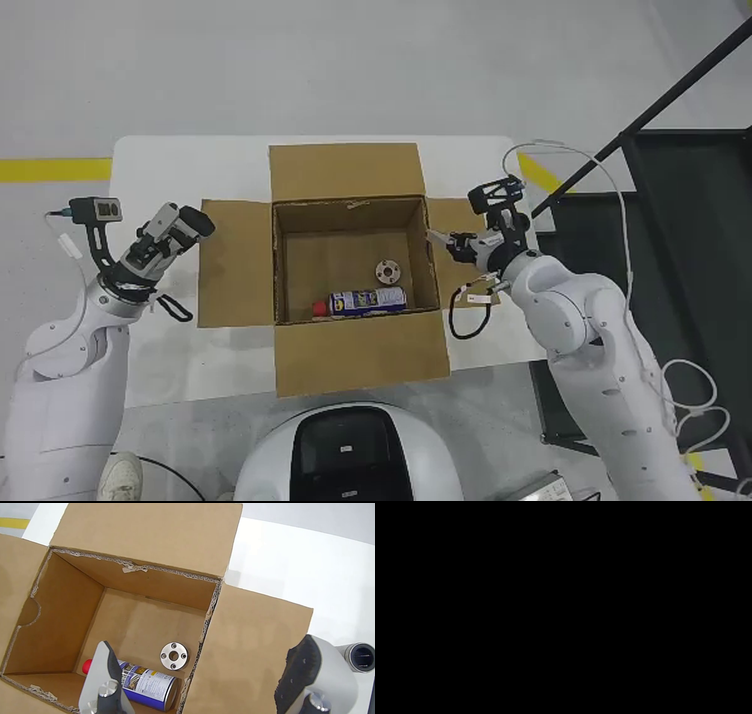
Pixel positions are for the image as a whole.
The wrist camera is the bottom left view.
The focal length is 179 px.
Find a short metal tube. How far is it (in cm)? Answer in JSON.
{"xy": [359, 656], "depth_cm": 31.0}
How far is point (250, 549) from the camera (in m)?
0.425
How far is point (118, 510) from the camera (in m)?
0.276
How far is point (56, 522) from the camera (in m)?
0.483
